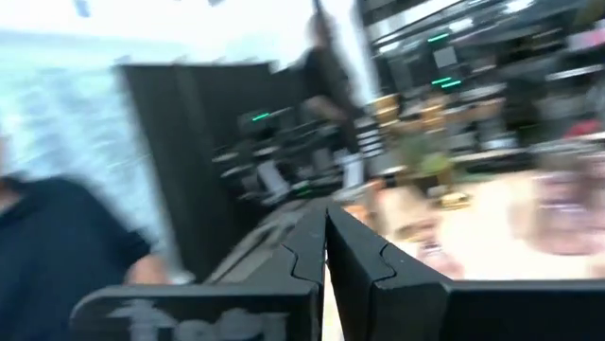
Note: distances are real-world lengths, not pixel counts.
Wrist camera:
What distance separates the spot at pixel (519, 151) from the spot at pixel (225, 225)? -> approximately 2.38 m
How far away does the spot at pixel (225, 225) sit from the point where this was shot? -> approximately 2.68 m
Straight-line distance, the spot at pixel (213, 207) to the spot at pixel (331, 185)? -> approximately 1.89 m
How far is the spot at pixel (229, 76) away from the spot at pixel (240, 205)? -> approximately 1.19 m
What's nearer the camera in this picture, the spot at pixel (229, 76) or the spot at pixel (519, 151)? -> the spot at pixel (519, 151)
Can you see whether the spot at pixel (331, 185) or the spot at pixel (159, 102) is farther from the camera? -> the spot at pixel (159, 102)
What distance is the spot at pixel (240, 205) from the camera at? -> approximately 2.88 m
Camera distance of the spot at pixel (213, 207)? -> approximately 2.59 m
